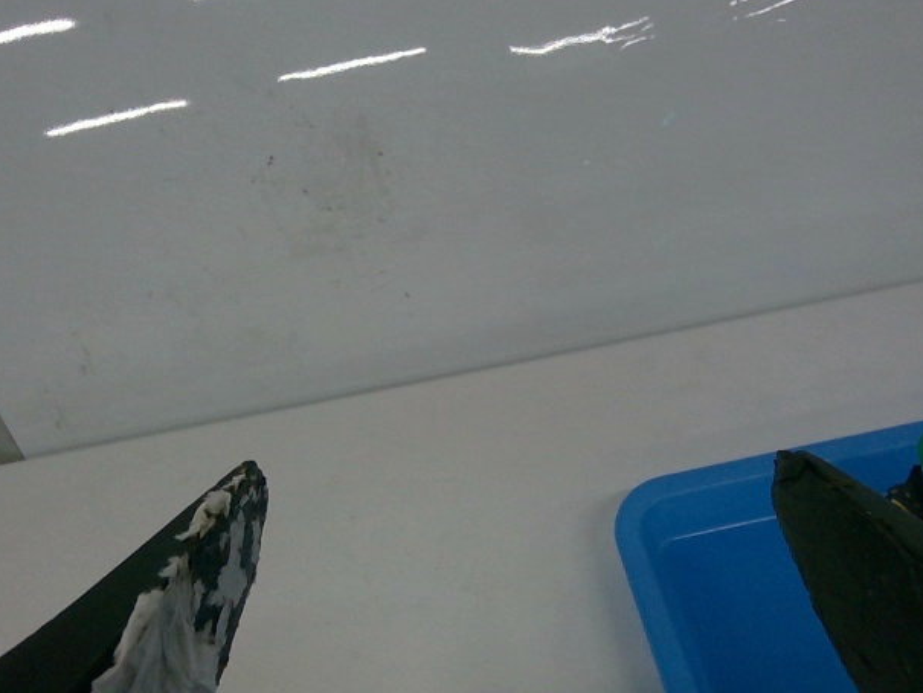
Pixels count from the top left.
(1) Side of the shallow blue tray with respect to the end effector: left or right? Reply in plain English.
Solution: From the hand's current position, the shallow blue tray is to the right.
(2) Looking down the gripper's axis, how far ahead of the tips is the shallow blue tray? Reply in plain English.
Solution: The axial distance from the jaws to the shallow blue tray is 5.6 inches.
